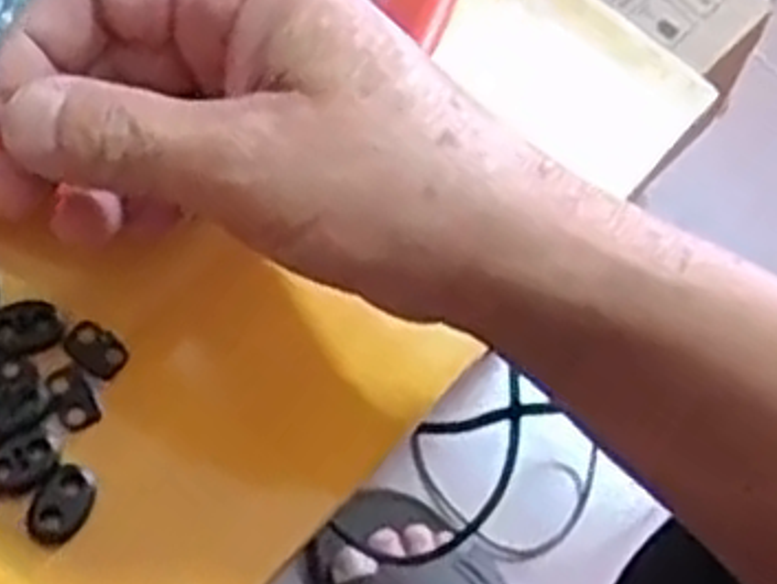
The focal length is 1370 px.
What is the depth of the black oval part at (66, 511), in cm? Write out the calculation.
Opposite edges: (90, 474), (32, 538)
Real span ~ 2.3 cm
Apparent span = sqrt((90 - 32)**2 + (538 - 474)**2) = 86 px
Depth = focal length * real span / apparent span = 1370 * 2.3 / 86 = 36.6 cm
